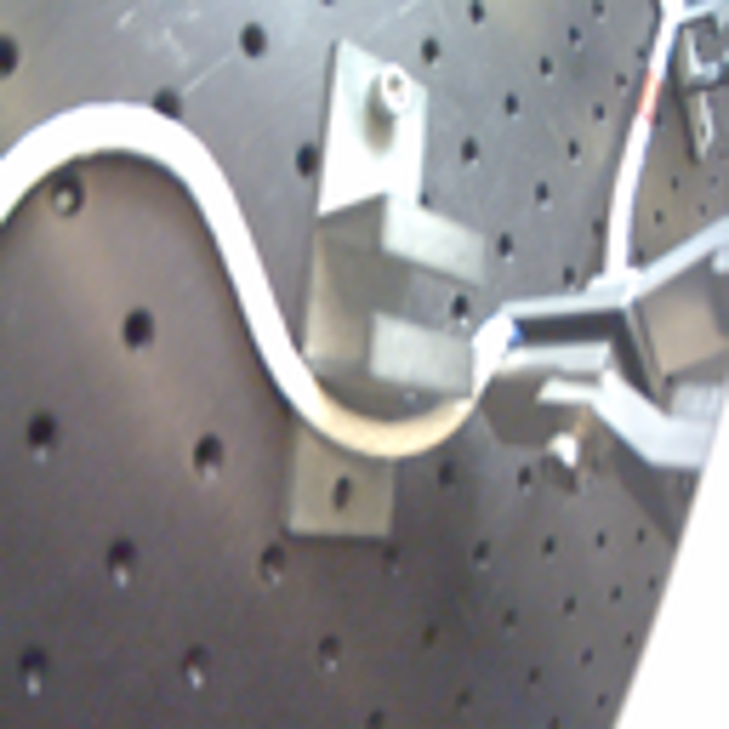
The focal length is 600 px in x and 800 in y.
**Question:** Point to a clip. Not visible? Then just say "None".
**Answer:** x=384, y=293

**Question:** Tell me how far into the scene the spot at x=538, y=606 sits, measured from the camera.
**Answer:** 19.2 cm

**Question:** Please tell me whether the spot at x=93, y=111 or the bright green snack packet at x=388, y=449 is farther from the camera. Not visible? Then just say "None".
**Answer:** None

